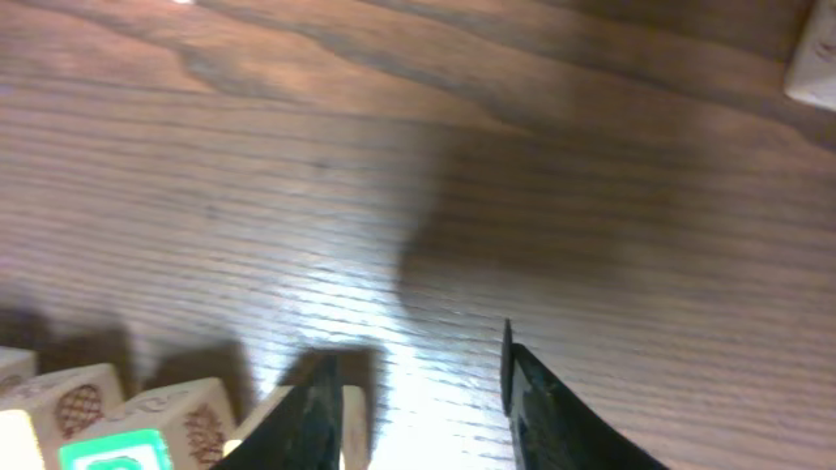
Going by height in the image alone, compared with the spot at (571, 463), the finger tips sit higher.
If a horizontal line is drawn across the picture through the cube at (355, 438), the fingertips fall above it.
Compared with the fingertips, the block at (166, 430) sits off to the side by 6.5 cm left.
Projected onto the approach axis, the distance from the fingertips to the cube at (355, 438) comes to 1.8 cm.
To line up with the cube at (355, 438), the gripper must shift left.
